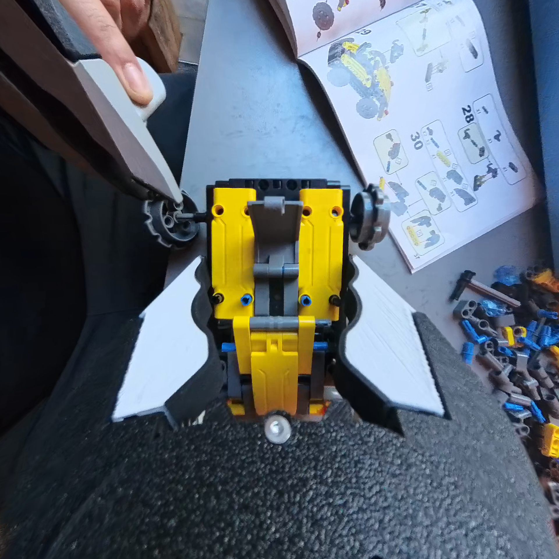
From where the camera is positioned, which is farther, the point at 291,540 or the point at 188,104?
the point at 188,104

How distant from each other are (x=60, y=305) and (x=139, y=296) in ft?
0.253

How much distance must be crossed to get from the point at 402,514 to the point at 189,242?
154 millimetres

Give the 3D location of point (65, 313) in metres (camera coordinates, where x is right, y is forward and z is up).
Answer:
(-0.227, 0.249, -0.036)

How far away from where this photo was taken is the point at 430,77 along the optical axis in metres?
0.171

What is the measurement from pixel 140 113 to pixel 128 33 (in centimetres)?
6.1

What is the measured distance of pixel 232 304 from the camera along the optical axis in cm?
12.9

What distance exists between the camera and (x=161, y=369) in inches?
2.69

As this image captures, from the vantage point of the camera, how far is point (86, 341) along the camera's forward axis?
26.2 cm

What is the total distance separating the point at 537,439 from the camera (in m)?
0.173

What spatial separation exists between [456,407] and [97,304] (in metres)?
0.325

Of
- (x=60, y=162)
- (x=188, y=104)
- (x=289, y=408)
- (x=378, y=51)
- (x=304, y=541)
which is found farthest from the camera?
(x=60, y=162)

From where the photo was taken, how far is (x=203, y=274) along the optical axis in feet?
0.385

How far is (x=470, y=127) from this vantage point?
180mm

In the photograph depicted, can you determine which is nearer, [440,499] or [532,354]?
[440,499]

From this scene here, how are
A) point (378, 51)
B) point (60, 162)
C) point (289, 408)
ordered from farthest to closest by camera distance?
point (60, 162) → point (378, 51) → point (289, 408)

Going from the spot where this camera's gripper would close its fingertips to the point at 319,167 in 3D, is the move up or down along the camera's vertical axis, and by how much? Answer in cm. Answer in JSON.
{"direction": "up", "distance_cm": 7.0}

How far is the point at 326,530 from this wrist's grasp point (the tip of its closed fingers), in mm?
127

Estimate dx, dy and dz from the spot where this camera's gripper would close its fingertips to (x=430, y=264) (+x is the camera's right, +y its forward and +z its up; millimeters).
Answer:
(115, 26, -3)

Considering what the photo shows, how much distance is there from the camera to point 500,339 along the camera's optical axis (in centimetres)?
17.3

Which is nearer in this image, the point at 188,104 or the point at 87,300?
the point at 188,104

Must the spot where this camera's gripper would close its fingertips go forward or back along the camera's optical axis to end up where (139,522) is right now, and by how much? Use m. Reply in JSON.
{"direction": "back", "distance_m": 0.113}

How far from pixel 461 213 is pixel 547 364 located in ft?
0.432

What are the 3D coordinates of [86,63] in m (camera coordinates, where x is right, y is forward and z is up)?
(-0.077, 0.094, 0.086)

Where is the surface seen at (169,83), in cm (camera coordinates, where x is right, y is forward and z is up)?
(-10.4, 22.1, 18.5)

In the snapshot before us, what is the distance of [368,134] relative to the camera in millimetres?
171
